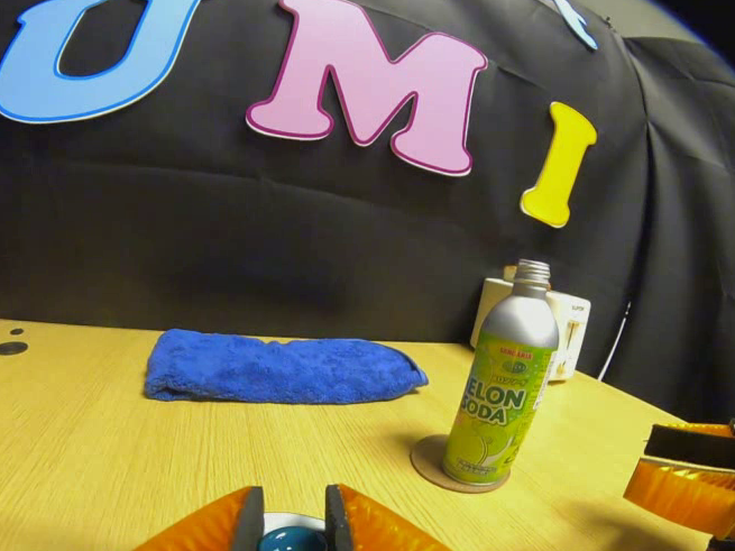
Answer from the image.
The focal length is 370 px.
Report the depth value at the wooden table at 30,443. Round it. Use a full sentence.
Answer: The wooden table at 30,443 has a depth from the camera of 15 cm.
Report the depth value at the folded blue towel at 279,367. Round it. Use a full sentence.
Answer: The folded blue towel at 279,367 has a depth from the camera of 39 cm.
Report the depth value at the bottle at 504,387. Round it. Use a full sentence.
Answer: The bottle at 504,387 has a depth from the camera of 23 cm.
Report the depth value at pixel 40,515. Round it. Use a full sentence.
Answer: Pixel 40,515 has a depth from the camera of 9 cm.
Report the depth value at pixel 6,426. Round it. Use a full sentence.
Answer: Pixel 6,426 has a depth from the camera of 15 cm.
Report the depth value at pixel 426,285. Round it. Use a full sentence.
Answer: Pixel 426,285 has a depth from the camera of 63 cm.
